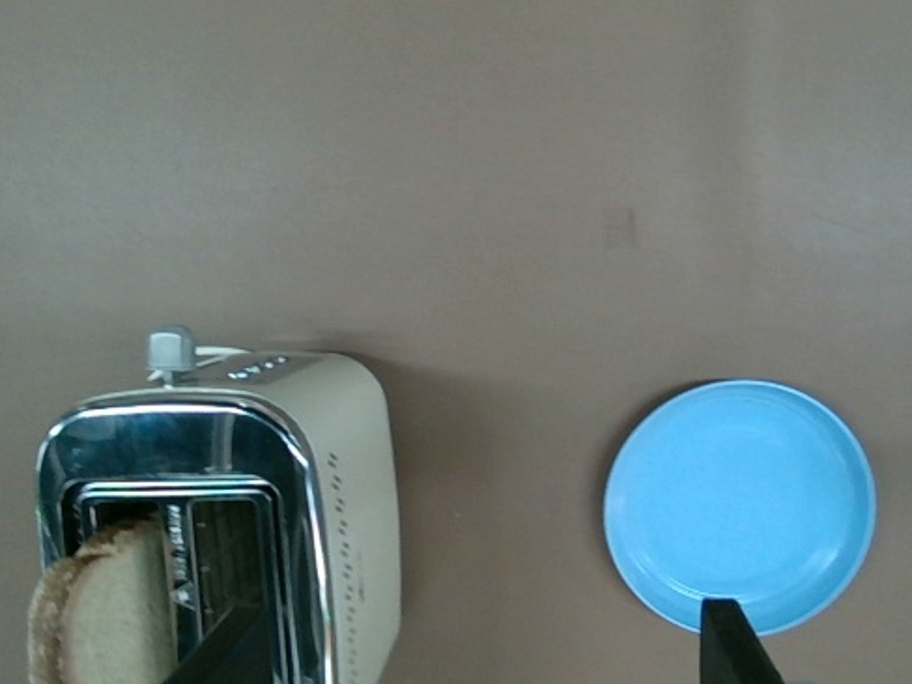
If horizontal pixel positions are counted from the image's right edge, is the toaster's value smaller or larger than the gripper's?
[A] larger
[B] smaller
A
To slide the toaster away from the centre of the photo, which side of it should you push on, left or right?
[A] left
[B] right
B
